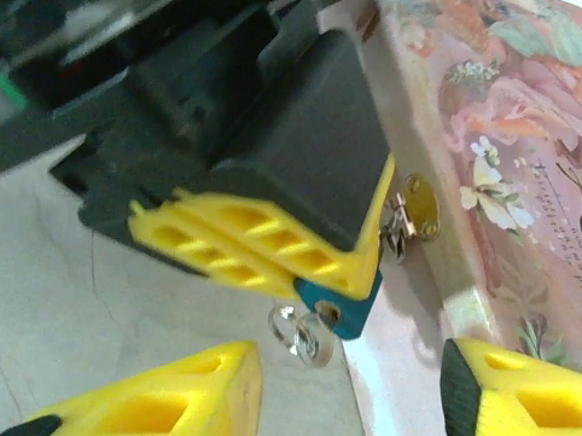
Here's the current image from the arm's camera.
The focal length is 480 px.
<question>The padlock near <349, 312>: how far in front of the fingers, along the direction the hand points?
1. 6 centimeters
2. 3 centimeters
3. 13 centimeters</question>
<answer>2</answer>
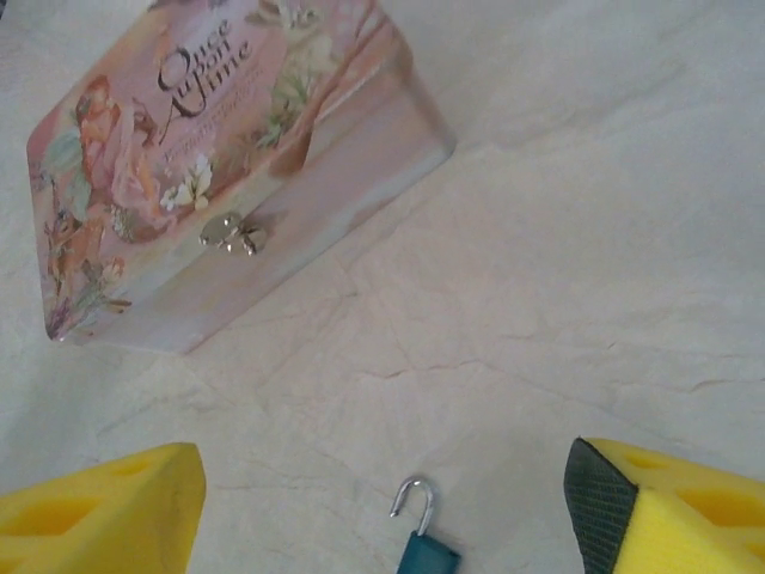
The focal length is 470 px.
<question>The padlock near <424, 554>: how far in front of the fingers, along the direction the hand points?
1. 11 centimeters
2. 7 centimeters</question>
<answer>2</answer>
